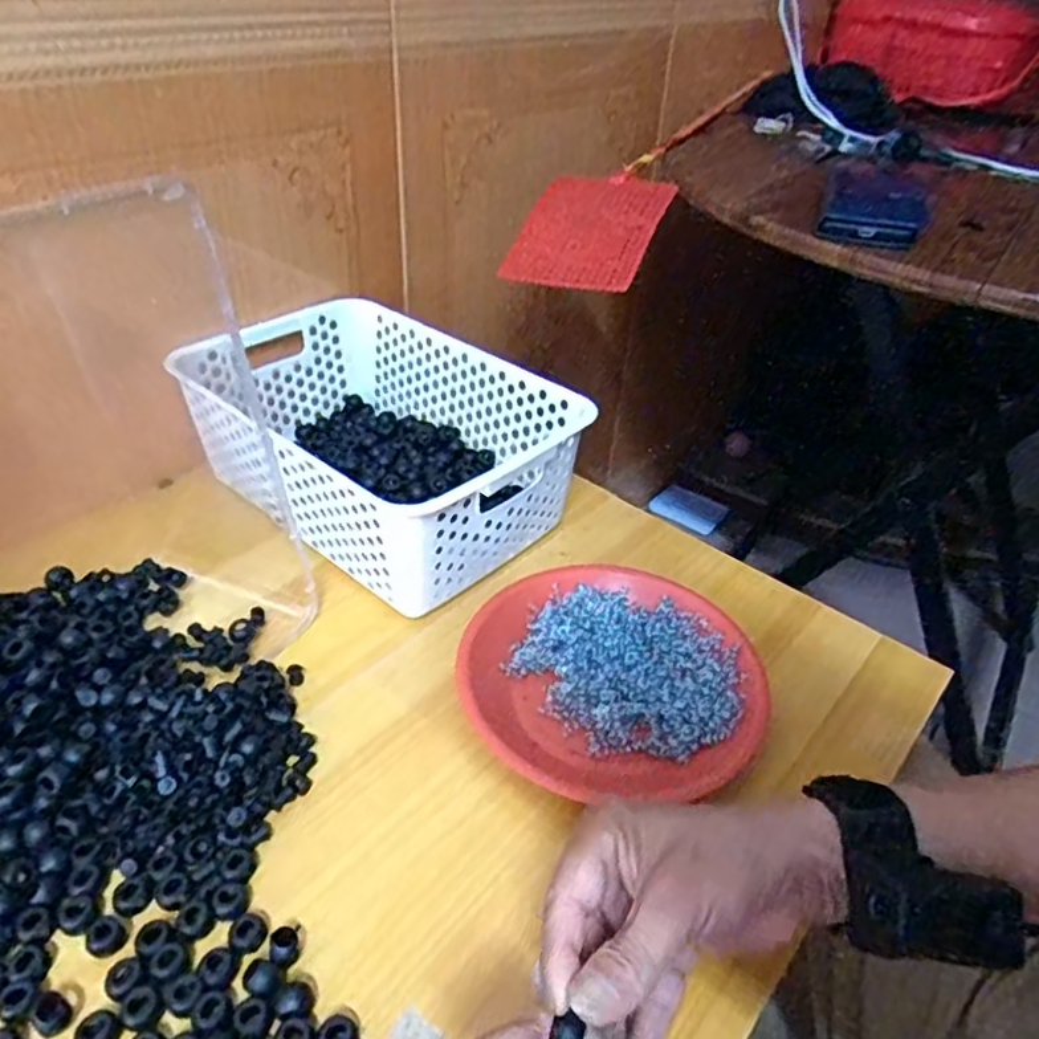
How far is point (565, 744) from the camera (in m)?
0.489
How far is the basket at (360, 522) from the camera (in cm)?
63.2
